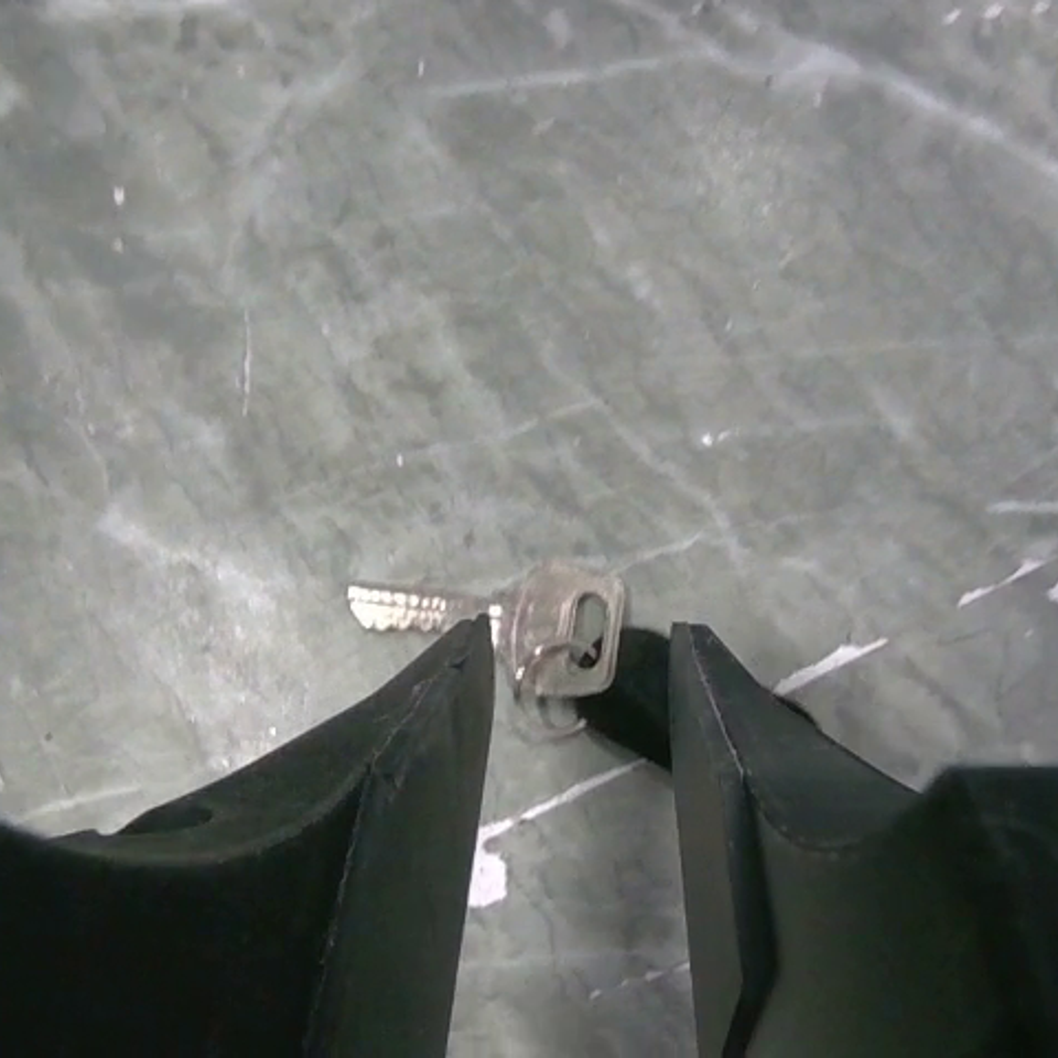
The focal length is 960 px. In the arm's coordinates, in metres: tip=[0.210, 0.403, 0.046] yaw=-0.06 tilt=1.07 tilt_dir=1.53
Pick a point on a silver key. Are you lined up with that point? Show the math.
Silver key: pixel (556, 616)
Where the gripper would land, going straight down: (592, 655)
Error right in the picture ≈ -0.007 m
Error up in the picture ≈ 0.008 m
Picture right, in the arm's axes = (cos(yaw), sin(yaw)) = (cos(-0.06), sin(-0.06)) = (0.998, -0.060)
Picture up, in the arm's axes = (-sin(yaw), cos(yaw)) = (0.060, 0.998)
Move = error right × picture right + error up × picture up = -0.007 × (0.998, -0.060) + 0.008 × (0.060, 0.998) = (-0.007, 0.008) m
New position = tip + move = (0.210, 0.403) + (-0.007, 0.008) = (0.203, 0.411) m
Length of the move = √((-0.007)² + 0.008²) = 0.011 m
Lined up (within 0.02 m)? 0.011 < 0.02, so yes
